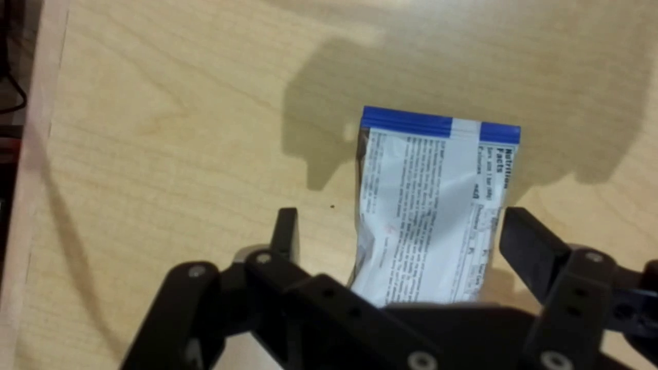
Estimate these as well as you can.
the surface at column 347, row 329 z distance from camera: 8 cm
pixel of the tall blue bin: no tall blue bin in this image
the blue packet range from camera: 18 cm
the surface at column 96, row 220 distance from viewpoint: 21 cm
